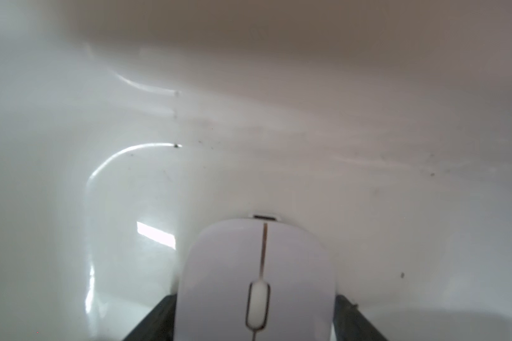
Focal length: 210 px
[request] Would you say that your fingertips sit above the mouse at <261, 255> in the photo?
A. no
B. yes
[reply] A.
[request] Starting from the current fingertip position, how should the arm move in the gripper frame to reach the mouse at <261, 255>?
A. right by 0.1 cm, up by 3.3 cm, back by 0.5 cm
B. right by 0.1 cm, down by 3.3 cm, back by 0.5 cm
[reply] A.
